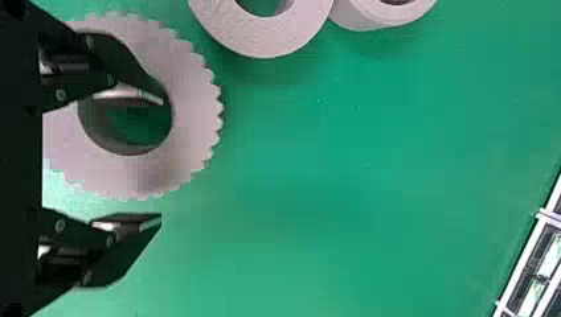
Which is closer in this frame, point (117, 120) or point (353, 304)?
point (117, 120)

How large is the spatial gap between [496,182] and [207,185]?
36.7 centimetres

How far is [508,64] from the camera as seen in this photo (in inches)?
12.47

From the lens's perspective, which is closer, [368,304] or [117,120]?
[117,120]

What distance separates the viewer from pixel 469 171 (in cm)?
35.0

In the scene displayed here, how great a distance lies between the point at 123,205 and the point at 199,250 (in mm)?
81

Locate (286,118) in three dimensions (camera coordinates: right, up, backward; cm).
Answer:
(0.4, 4.0, -26.4)

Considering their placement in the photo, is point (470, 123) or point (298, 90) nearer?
point (298, 90)

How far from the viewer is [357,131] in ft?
0.95

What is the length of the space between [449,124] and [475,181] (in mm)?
96

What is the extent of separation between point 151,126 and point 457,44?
1.006 ft

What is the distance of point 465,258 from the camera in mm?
399

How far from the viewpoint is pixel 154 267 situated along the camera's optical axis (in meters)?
0.27

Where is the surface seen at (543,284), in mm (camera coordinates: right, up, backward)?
(370, -175, -400)

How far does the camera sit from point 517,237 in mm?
418

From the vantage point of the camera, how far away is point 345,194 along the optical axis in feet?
1.01

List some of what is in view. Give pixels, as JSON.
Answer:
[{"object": "ribbed ring", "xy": [188, 132]}]

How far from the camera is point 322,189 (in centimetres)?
29.8
